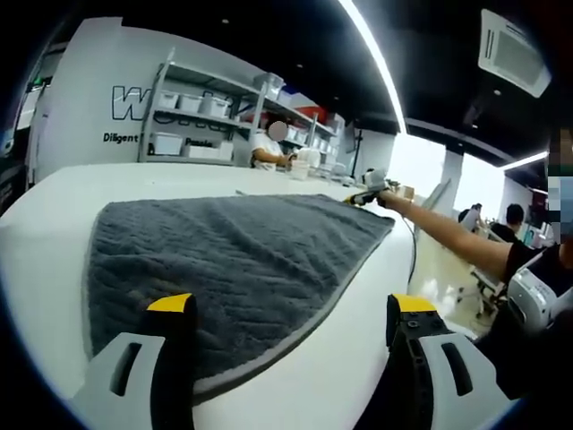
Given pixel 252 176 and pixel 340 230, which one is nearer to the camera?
pixel 340 230

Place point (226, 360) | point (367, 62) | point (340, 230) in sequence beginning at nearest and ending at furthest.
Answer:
point (226, 360) < point (340, 230) < point (367, 62)

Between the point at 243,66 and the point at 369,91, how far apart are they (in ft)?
8.880

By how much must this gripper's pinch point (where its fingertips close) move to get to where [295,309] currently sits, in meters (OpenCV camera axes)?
(0.006, 0.026, 0.015)

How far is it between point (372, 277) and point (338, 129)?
5399mm

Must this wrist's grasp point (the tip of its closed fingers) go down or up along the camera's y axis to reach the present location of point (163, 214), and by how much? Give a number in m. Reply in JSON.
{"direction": "up", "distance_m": 0.050}

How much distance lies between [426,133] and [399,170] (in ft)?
5.034

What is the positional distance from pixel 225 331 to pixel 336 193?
90.3 cm

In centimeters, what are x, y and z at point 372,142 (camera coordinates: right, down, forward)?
(267.9, -234.0, 551.4)

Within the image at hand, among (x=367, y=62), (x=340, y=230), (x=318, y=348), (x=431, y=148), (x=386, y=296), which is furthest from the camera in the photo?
(x=431, y=148)

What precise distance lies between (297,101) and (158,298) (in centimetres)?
477.2

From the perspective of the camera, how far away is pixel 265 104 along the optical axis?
2848 mm

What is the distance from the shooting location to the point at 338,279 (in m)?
0.193

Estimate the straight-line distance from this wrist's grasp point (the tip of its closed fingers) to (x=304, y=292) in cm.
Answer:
4.6

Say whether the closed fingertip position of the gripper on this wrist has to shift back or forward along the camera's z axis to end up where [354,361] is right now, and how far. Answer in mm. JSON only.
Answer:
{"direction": "back", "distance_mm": 27}

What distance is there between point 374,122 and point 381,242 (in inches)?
245.31

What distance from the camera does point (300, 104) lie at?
4.087 m

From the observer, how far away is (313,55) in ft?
7.844

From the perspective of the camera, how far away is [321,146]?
436.1cm

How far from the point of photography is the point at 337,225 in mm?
396

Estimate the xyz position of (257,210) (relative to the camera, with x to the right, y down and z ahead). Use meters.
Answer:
(-0.064, -0.007, 0.366)

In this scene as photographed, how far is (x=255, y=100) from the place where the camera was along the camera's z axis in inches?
110.88

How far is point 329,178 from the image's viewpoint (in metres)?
1.608

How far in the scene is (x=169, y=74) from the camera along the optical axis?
1.577m

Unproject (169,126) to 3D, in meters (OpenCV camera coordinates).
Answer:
(-1.693, -1.230, 2.070)

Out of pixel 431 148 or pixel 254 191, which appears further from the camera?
pixel 431 148

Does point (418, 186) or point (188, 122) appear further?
point (418, 186)
